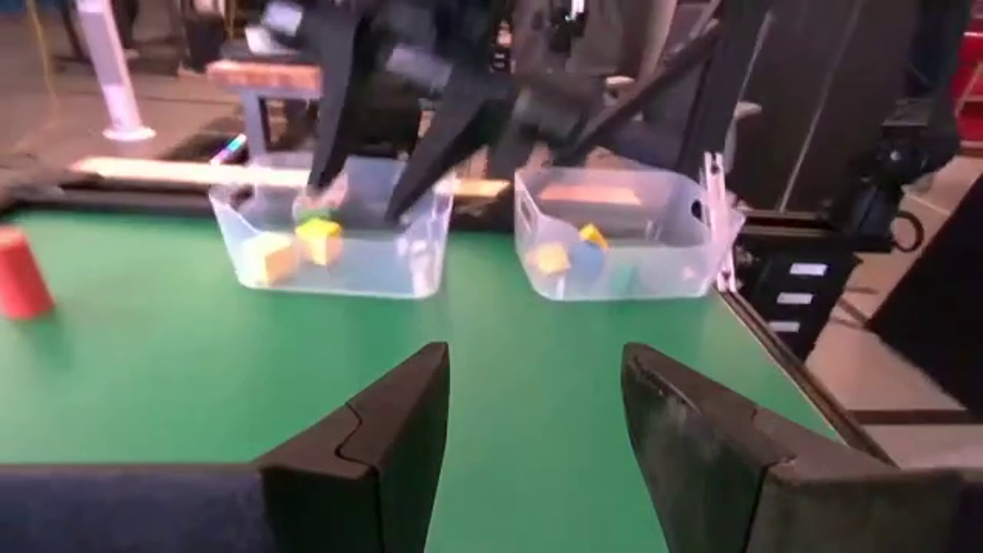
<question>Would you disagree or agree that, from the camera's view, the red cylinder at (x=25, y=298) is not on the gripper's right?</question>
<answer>agree</answer>
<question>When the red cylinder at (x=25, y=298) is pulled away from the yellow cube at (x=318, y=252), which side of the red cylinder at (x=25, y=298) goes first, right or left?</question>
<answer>left</answer>
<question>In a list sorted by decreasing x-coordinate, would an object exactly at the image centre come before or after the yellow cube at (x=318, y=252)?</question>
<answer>before</answer>
